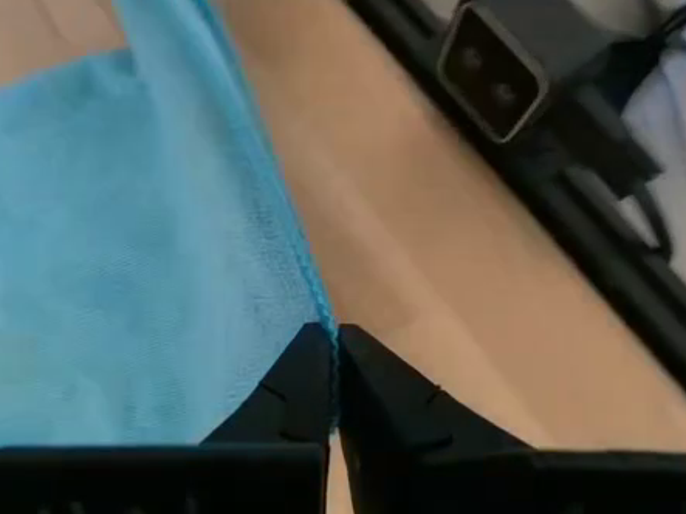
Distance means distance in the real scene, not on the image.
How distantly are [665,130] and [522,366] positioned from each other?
0.11 metres

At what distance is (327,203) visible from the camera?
0.710 ft

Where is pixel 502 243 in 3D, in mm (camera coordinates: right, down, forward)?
(63, -5, 210)

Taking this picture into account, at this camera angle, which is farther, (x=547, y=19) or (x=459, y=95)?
(x=459, y=95)

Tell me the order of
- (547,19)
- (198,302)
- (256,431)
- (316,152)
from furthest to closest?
(316,152) > (198,302) > (547,19) > (256,431)

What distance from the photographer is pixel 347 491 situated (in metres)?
0.19

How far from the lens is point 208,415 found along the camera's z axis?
7.43 inches

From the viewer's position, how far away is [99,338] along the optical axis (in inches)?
7.95

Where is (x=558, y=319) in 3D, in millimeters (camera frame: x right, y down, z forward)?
(82, 24, 202)

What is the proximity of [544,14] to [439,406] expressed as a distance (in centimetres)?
15.2

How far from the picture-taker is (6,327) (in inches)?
8.06

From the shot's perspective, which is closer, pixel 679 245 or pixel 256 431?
pixel 256 431

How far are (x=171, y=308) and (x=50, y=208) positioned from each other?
0.254 ft

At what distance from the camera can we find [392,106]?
22.6cm

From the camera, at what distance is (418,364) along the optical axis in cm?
19.9

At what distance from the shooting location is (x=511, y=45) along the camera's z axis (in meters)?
0.17

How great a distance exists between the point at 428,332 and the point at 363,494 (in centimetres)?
12.6

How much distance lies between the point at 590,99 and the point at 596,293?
0.07m

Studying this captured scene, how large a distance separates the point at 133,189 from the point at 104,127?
0.04 meters

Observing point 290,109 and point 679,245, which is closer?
point 679,245

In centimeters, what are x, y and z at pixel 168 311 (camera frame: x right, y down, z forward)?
(-7.3, 2.3, 20.2)

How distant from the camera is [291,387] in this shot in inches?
2.91

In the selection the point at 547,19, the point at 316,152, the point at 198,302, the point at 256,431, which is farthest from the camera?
the point at 316,152
